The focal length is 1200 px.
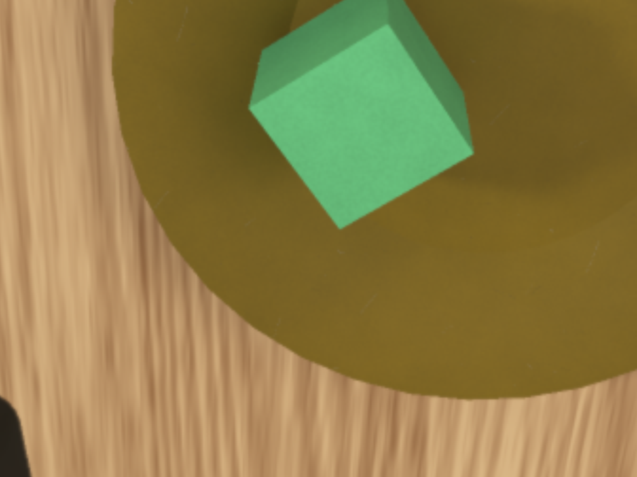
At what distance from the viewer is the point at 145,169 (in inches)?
10.57

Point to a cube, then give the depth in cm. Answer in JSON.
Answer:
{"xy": [361, 103], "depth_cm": 23.3}

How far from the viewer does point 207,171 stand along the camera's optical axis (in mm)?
271

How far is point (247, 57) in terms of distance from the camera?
0.858 ft

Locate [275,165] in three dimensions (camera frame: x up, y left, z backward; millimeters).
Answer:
(17, 10, -274)

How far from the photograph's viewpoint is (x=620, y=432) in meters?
0.318

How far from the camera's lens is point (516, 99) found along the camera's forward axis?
0.268m

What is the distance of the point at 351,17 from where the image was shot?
241 millimetres

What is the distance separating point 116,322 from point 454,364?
0.086 m

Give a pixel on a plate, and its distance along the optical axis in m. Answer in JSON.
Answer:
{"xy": [586, 101], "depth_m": 0.267}

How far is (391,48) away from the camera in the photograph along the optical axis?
0.227m

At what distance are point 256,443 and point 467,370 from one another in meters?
0.065

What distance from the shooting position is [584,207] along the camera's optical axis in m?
0.281

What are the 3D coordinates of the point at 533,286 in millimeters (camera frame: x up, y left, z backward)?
(-12, -52, -287)
